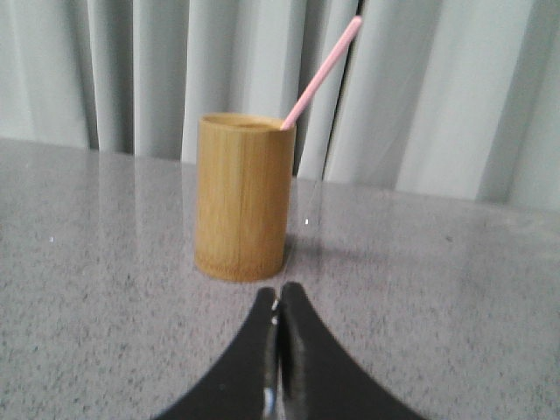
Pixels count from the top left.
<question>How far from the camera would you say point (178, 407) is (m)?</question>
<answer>Roughly 0.065 meters.</answer>
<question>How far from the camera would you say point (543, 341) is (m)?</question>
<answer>Roughly 0.316 meters.</answer>
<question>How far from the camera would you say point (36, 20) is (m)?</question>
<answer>Roughly 0.687 meters.</answer>
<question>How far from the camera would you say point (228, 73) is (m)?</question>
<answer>Roughly 0.707 meters.</answer>
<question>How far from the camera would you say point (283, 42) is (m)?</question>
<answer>Roughly 0.641 meters.</answer>
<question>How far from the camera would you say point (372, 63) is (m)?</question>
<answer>Roughly 0.632 meters.</answer>
